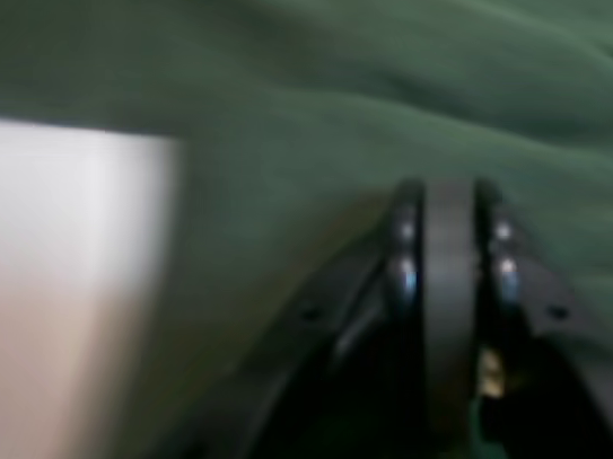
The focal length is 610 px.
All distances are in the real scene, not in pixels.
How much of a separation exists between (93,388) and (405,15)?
0.136m

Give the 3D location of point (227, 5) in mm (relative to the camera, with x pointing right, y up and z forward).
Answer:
(-22, 67, 194)

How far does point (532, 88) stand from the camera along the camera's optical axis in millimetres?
162

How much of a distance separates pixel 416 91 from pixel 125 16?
3.71 inches

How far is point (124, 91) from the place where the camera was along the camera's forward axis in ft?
0.653

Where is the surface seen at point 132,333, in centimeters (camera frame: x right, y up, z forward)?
(-4.6, -2.9, 18.1)

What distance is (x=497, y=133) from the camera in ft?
0.538

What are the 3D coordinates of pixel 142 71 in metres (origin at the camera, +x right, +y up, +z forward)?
(-0.046, 0.047, 0.199)

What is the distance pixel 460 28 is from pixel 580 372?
0.128m

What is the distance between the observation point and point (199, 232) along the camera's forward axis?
17.8cm

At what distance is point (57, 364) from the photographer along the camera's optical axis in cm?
18.8

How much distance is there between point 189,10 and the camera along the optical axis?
19.9 cm

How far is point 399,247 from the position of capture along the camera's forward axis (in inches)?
3.88

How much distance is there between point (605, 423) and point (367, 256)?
48mm

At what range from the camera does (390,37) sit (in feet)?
0.575

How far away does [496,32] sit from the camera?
0.167 metres

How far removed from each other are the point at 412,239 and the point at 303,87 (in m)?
0.092

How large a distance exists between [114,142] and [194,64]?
0.107 ft
